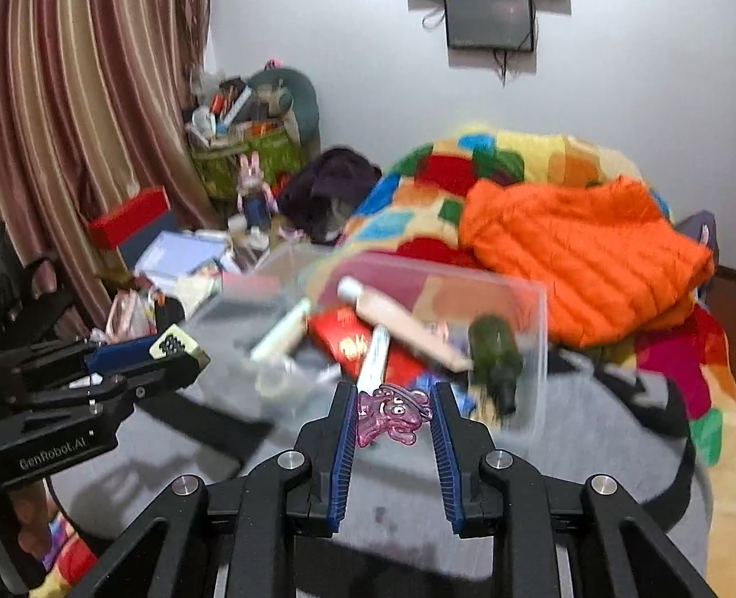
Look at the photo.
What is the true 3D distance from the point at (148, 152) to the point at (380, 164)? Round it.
1.3 m.
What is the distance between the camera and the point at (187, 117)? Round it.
1.7 m.
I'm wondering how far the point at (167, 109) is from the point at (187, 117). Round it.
0.2 m.
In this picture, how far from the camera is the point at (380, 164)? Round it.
1.9 m.
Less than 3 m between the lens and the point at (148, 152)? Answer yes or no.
Yes.
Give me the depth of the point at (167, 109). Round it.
1.5 m.
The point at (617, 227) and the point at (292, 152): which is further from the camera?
The point at (292, 152).
